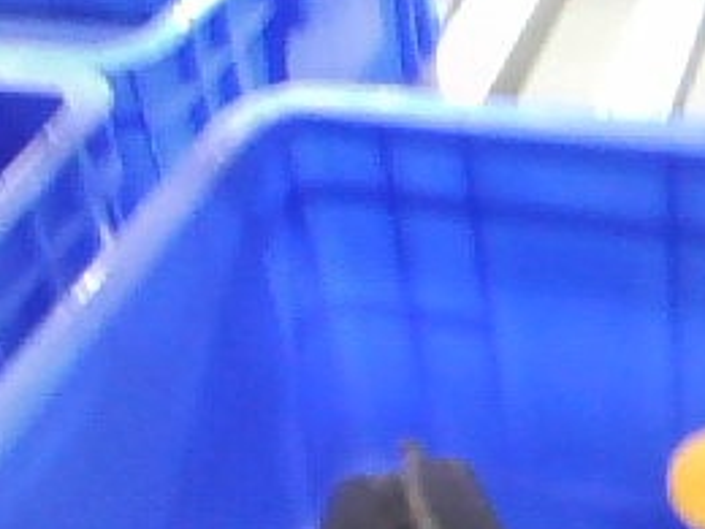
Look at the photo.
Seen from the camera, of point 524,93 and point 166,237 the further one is point 524,93.
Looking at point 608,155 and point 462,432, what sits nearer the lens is point 608,155.
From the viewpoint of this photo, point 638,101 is 0.73 m away.
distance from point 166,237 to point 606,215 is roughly 0.13 m
